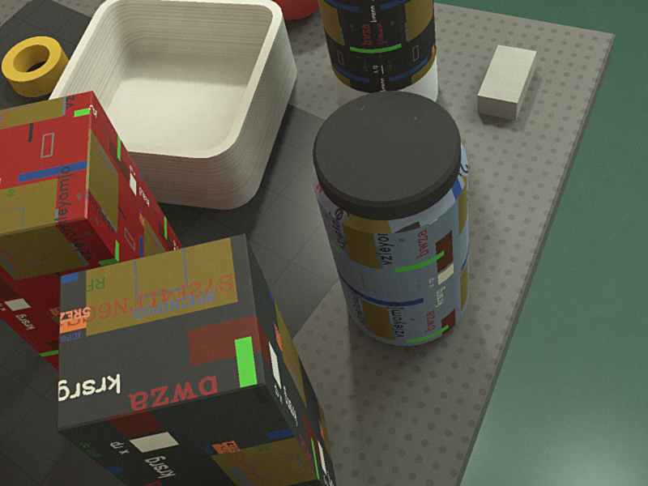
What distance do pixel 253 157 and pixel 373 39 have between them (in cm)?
11.8

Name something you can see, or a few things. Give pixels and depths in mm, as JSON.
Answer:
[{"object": "jar", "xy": [396, 214], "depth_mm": 375}, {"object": "block", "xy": [506, 82], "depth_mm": 572}]

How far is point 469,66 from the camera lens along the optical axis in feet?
2.006

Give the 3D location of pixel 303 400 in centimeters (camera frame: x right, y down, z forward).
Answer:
(-1.0, 7.6, 38.4)

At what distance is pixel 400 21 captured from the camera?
0.506 meters

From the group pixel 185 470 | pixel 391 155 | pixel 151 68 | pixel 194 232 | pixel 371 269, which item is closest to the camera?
pixel 185 470

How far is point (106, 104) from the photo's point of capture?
2.099 feet

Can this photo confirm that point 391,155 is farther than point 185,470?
Yes

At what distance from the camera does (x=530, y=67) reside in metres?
0.578

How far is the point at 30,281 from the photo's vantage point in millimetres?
362

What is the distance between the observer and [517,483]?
1108mm

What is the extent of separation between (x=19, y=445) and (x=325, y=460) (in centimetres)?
20.7

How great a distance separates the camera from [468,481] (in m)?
1.120

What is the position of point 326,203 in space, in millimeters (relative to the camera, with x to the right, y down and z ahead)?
(1, -19, 396)

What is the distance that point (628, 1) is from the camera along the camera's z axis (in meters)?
1.562

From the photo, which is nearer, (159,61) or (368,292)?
(368,292)

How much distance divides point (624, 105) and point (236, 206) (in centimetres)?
106.8

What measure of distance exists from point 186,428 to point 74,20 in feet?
1.718
